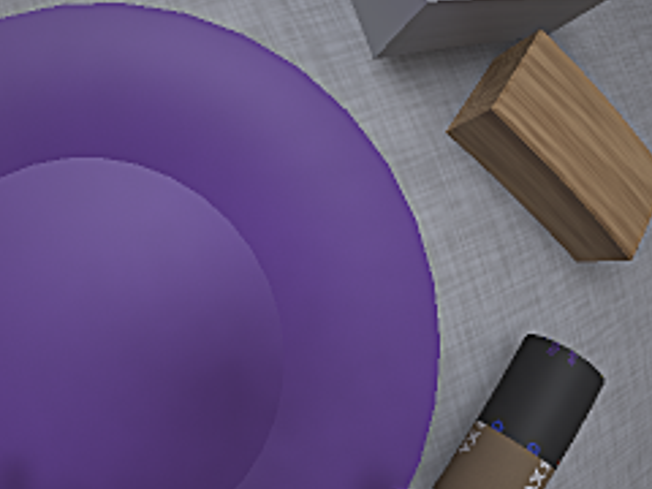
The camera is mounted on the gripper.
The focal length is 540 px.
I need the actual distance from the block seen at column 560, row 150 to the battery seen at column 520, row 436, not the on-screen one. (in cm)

approximately 8.7 cm

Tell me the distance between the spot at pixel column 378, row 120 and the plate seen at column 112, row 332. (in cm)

approximately 10.7 cm

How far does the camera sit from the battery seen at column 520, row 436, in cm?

approximately 15.1 cm

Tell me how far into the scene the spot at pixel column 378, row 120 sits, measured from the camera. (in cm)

approximately 17.5 cm

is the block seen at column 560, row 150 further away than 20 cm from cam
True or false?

false

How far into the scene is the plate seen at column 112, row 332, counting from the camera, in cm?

approximately 14.5 cm

